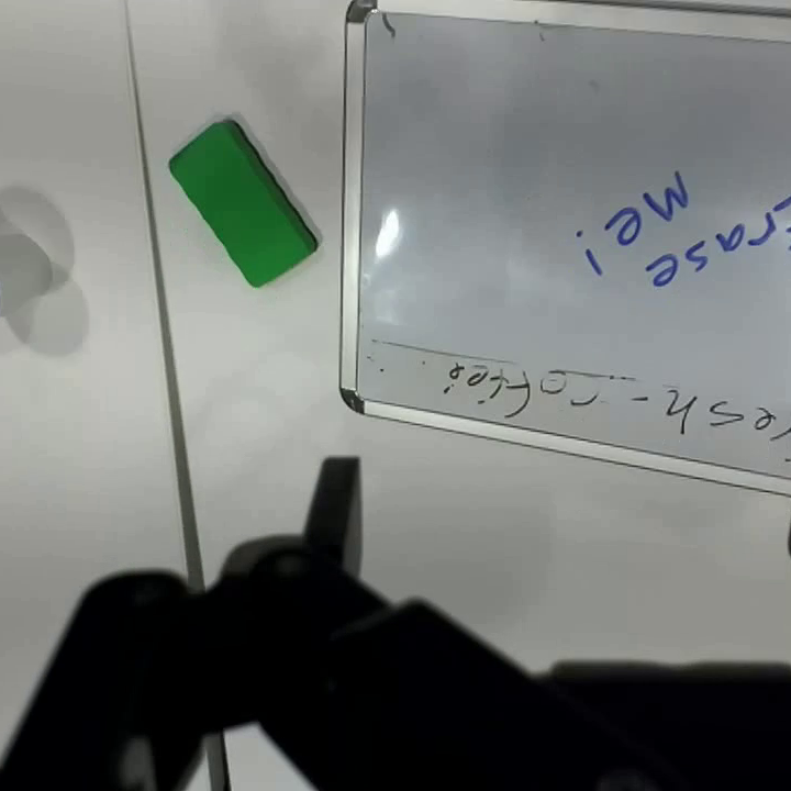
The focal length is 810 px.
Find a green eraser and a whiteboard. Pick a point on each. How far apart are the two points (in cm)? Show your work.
Green eraser: pixel (233, 190), depth ≈ 54.3 cm
Whiteboard: pixel (658, 185), depth ≈ 48.2 cm
Gap across the image ≈ 26.9 cm
Depth gap = 54.3 - 48.2 = 6.1 cm
Distance = sqrt(gap across the image^2 + depth gap^2) = sqrt(26.9^2 + 6.1^2) = 27.6 cm
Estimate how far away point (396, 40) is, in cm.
48.9
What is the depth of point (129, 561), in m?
0.74
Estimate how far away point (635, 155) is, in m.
0.48
